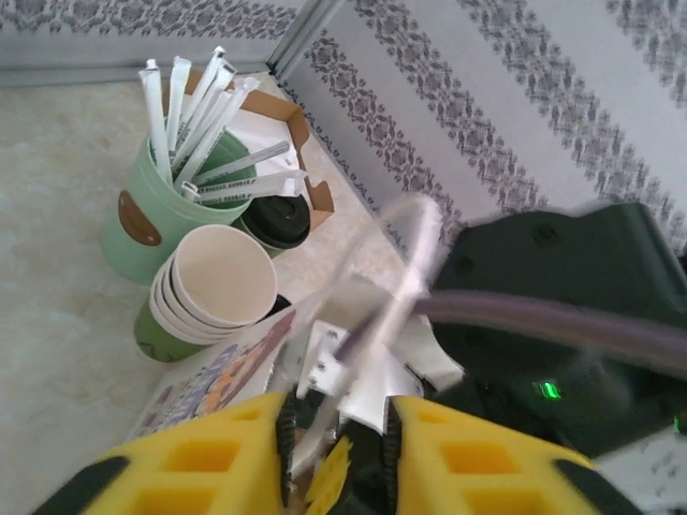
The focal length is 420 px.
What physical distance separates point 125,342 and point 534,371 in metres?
0.40

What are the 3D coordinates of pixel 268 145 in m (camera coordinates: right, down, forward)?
(-0.105, -0.180, 0.656)

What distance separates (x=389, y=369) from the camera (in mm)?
209

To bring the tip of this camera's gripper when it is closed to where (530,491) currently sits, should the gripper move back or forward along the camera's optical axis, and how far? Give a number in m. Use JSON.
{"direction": "back", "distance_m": 0.035}

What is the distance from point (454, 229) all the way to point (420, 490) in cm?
75.4

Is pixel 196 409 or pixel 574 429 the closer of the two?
pixel 574 429

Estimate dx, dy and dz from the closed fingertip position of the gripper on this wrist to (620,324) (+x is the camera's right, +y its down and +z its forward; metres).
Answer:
(0.064, -0.020, 0.002)

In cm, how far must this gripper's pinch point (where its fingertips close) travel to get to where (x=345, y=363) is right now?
6.7

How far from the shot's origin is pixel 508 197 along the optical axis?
710 mm

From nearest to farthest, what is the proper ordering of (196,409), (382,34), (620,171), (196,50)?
1. (196,409)
2. (620,171)
3. (196,50)
4. (382,34)

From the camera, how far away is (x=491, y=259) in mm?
135

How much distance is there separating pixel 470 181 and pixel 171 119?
52.8 centimetres

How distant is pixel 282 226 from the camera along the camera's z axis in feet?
1.46

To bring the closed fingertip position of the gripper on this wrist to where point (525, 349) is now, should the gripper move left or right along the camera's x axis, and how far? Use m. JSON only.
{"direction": "right", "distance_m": 0.051}

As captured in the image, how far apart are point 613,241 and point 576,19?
61.7 centimetres

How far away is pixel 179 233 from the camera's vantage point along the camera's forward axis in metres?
0.38

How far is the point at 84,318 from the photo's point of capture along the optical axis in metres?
0.40

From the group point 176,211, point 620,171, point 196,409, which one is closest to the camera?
point 196,409

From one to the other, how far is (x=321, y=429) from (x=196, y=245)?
0.21m

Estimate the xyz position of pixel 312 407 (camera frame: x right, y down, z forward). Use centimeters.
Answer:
(-1.0, 6.0, 17.4)

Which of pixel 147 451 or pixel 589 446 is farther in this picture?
pixel 589 446

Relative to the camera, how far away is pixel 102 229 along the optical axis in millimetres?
448

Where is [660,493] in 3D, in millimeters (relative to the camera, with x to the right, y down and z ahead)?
(276, 198, 356)

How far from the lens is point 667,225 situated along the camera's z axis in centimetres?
60.3

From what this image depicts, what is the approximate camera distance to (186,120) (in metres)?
0.38

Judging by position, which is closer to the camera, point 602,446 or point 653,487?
point 602,446

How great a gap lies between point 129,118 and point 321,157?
1.080 ft
